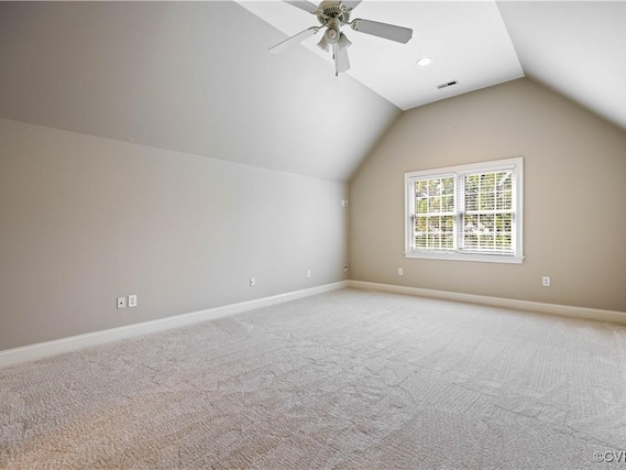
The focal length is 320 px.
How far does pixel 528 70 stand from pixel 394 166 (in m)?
2.37

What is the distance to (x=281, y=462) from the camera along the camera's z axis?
161cm

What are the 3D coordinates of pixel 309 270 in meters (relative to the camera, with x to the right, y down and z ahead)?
(-0.06, 0.64, 5.86)

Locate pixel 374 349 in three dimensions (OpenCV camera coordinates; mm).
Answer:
(605, 1122, 3162)

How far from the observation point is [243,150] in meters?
4.54

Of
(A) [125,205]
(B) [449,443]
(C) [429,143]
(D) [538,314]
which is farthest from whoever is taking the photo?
(C) [429,143]

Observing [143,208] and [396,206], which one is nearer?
[143,208]

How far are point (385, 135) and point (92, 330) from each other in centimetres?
541

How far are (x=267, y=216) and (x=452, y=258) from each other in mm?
3121

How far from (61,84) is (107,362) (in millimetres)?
2499

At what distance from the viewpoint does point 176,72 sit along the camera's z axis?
325 cm

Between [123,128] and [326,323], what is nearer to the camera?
[123,128]

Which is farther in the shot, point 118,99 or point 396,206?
point 396,206

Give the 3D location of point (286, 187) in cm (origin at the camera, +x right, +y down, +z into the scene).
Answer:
(-44, -80, 542)

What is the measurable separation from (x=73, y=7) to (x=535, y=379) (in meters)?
4.55

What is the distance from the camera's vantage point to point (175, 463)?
160 centimetres

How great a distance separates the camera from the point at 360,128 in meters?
5.53

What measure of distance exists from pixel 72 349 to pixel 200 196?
2158 mm

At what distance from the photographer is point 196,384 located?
2423 millimetres

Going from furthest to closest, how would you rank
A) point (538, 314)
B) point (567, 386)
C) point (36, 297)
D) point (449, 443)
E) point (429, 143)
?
point (429, 143)
point (538, 314)
point (36, 297)
point (567, 386)
point (449, 443)

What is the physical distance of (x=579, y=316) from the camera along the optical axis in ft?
14.1

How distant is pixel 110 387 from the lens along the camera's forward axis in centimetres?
238

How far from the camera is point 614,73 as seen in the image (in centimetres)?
287
